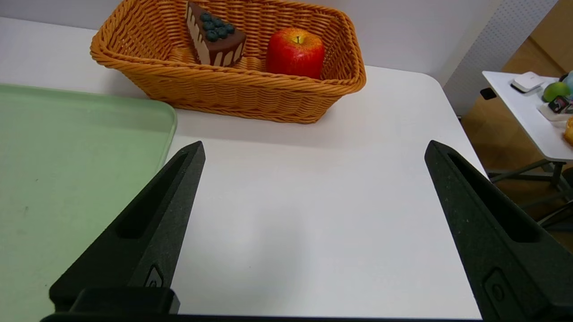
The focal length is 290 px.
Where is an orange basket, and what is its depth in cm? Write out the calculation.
Location: (232, 89)
Edges: (92, 38), (365, 71)
Size in the image = √((365 − 92)² + (71 − 38)²) = 275 px
True size ≈ 29.5 cm
Depth = focal length × true size ÷ size in the image = 290 × 29.5 ÷ 275 = 31.1 cm
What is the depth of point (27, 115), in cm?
33.0
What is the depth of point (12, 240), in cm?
24.4
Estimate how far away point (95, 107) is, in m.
0.35
